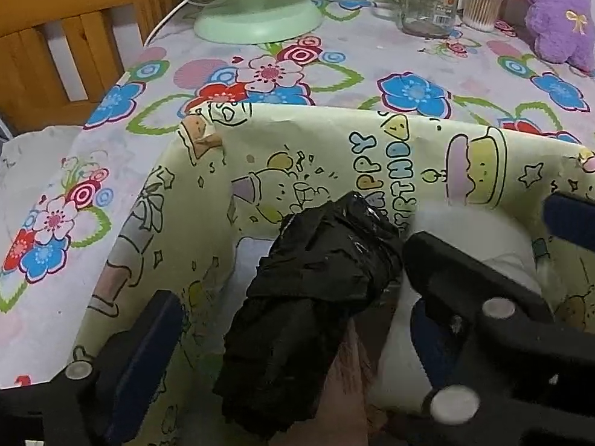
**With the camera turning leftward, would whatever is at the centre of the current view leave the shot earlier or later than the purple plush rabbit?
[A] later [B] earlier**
A

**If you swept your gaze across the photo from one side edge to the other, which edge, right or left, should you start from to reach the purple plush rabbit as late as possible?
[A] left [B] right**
A

